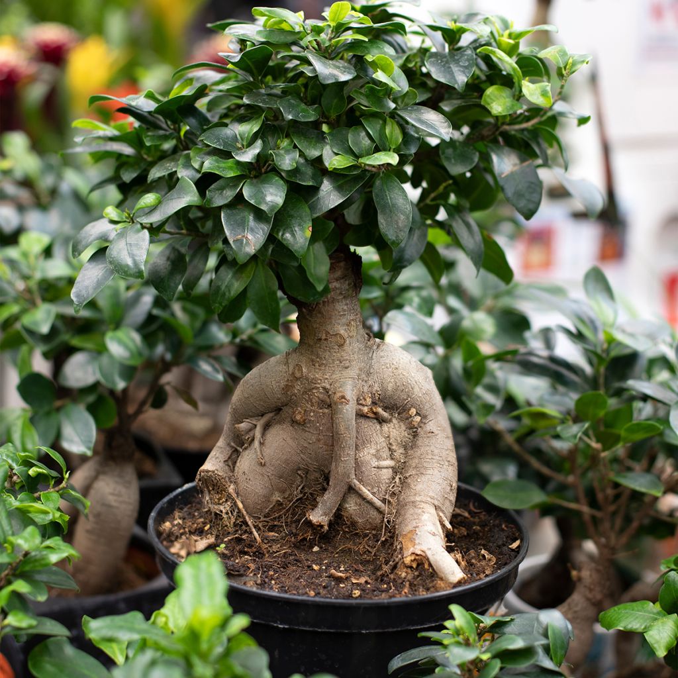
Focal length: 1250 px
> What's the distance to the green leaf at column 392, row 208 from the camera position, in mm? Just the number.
729
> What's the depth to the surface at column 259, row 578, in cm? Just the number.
74.2
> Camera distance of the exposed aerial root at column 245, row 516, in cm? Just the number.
78.9
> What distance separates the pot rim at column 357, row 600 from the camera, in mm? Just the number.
703
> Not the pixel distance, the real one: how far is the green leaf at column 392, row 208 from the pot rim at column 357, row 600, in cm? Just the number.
22.6
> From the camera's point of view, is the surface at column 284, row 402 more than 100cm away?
no
